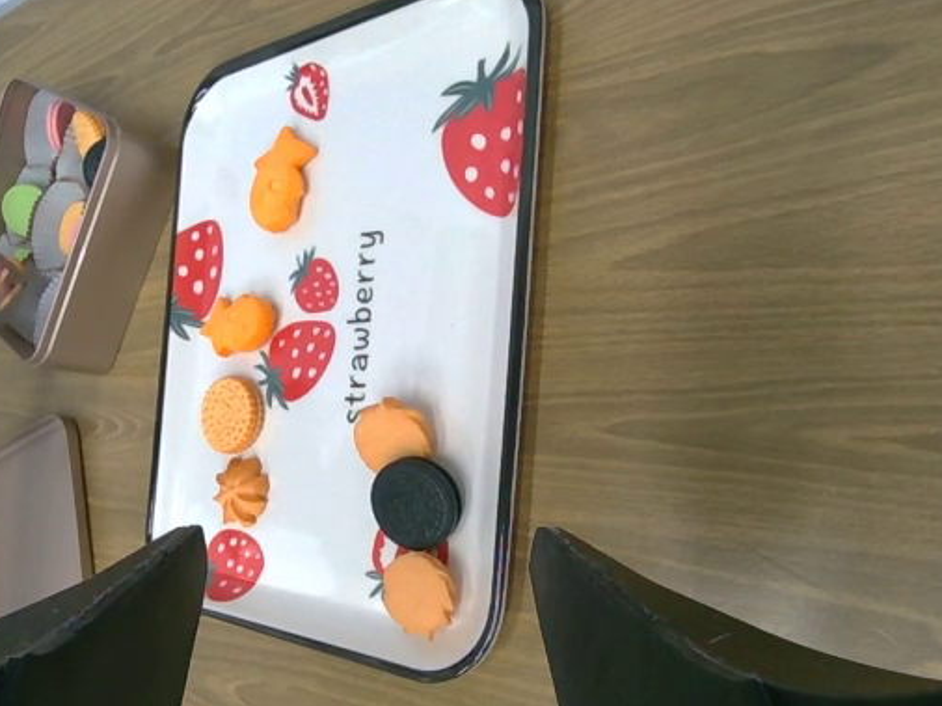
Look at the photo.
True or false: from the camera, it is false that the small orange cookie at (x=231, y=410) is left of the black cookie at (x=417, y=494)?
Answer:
False.
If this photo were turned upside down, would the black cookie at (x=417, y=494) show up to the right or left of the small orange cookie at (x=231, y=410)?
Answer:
Left.
